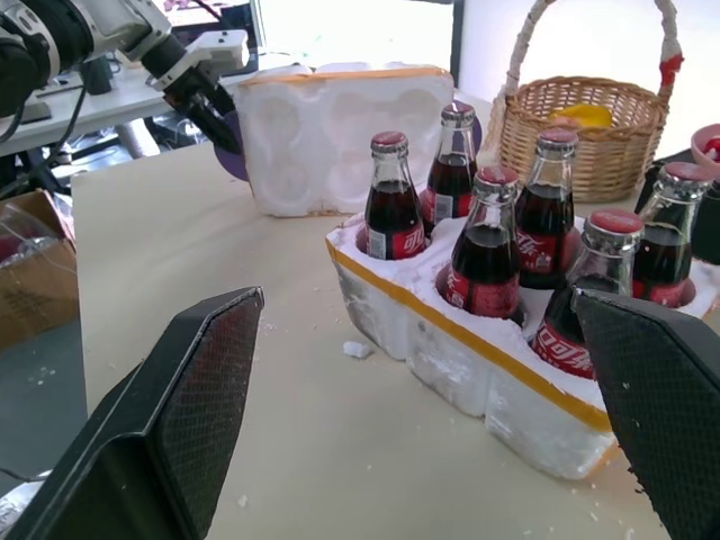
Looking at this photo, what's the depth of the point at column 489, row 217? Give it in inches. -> Close to 11 in.
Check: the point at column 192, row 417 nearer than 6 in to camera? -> Yes
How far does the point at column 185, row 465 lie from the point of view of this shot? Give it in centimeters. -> Somewhere near 6 cm.
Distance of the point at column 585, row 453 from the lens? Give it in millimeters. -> About 258 mm.
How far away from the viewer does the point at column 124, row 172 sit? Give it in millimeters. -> 776 mm, roughly.
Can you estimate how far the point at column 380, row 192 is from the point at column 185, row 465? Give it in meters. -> Roughly 0.29 m in a straight line.
